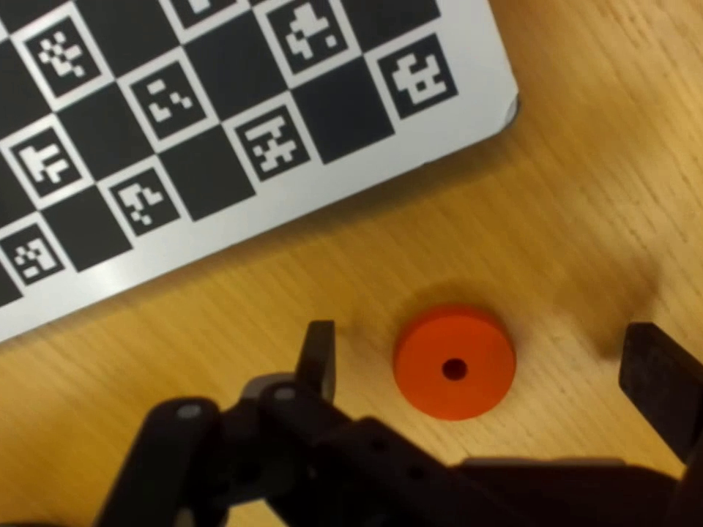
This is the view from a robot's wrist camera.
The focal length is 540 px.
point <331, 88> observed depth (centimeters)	13.2
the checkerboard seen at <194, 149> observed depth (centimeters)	14.2
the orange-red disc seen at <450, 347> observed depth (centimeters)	15.8
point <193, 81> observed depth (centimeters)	13.7
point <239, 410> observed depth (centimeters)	11.8
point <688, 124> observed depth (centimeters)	14.3
